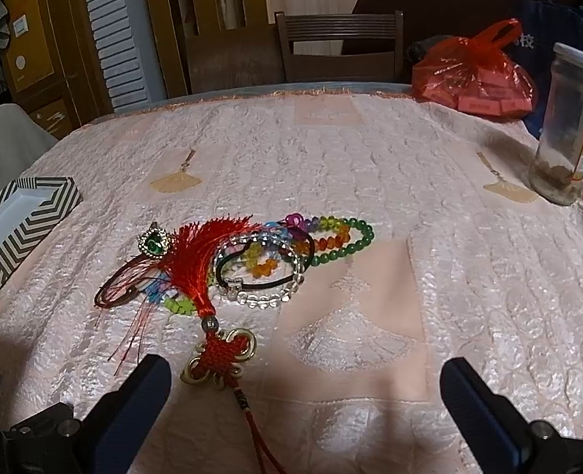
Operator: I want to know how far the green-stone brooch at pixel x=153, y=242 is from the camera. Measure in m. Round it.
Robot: approximately 0.28 m
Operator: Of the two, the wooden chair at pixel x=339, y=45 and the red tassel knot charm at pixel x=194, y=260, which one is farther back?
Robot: the wooden chair
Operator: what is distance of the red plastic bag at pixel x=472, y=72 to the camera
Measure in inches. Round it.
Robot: approximately 17 in
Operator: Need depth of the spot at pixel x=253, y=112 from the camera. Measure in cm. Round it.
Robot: approximately 52 cm
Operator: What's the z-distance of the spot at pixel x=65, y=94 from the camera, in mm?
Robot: approximately 1003 mm
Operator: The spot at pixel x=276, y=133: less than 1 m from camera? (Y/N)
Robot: Y
